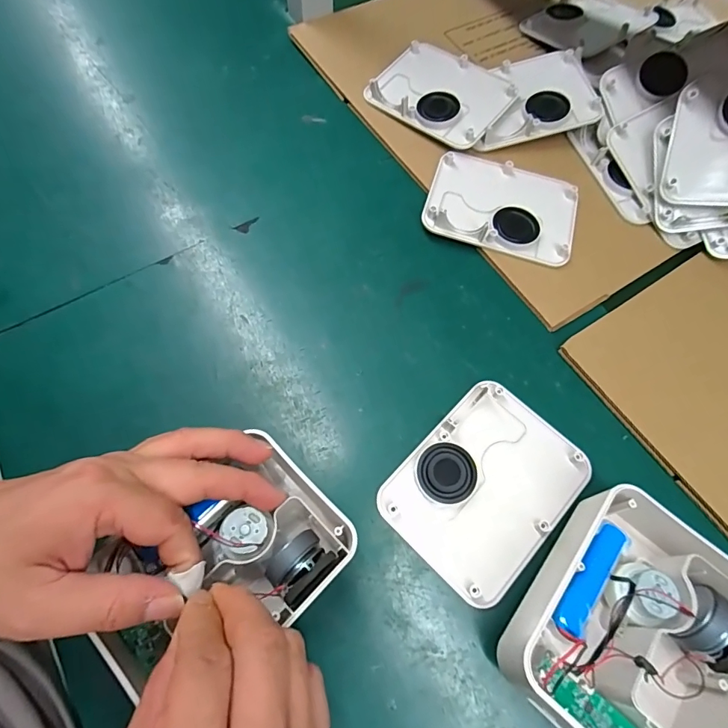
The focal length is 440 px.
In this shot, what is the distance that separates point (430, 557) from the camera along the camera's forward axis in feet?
0.919

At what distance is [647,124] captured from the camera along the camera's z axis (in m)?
0.391

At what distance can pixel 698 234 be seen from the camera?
372 mm

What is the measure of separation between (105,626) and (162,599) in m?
0.023

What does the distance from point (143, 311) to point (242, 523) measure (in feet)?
0.638

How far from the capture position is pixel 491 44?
0.479m

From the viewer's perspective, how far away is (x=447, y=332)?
1.131ft

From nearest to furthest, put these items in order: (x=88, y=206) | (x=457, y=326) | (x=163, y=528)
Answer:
(x=163, y=528) → (x=457, y=326) → (x=88, y=206)

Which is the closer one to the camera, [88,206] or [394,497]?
[394,497]

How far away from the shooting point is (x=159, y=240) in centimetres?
37.5

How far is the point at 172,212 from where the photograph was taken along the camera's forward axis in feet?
1.274

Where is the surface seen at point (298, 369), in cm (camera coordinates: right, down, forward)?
(-4.9, 0.4, 33.2)

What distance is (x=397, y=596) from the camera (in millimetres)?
274

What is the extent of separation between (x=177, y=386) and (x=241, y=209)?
0.543ft

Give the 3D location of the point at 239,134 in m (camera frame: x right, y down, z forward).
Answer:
(-0.117, -0.217, 0.416)

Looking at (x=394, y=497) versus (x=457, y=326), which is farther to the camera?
(x=457, y=326)

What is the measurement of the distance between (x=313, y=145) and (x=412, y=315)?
0.197m

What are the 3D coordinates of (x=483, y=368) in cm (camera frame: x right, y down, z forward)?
(9.0, 0.3, 33.2)

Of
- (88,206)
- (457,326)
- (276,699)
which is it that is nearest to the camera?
(276,699)

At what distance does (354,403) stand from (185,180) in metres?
0.263

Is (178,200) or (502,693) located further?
(178,200)

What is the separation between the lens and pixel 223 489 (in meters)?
0.239

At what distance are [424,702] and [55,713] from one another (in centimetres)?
19.9
